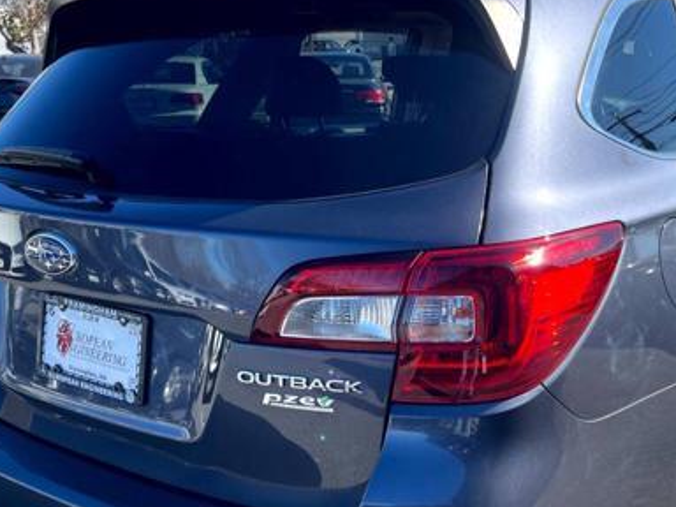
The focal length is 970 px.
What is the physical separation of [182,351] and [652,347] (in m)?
1.01

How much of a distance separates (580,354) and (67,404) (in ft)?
3.91

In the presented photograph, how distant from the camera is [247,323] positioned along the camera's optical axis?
1921mm

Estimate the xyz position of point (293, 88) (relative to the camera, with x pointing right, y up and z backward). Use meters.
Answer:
(-0.10, 0.38, -2.29)

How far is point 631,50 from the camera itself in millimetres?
2404

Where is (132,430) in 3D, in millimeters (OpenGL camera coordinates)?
(-450, -390, -2162)

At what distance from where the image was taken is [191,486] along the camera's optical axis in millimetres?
2081

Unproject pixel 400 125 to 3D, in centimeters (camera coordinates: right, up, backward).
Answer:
(13, 26, -202)

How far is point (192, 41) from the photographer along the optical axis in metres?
2.53

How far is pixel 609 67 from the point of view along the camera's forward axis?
7.42 feet

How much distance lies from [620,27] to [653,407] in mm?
938

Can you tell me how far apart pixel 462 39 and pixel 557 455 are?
2.94 ft

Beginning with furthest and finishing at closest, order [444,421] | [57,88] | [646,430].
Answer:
[57,88] > [646,430] > [444,421]

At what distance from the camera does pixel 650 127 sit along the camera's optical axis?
7.81 ft

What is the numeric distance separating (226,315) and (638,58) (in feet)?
4.11

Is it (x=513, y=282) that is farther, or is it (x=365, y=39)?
(x=365, y=39)

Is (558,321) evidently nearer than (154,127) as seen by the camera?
Yes

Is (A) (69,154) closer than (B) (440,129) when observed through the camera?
No

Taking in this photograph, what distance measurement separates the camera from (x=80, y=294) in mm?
2215

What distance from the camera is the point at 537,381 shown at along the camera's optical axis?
71.7 inches

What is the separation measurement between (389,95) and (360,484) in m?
0.83

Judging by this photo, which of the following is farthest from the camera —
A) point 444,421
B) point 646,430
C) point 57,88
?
point 57,88

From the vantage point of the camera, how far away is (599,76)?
221 centimetres
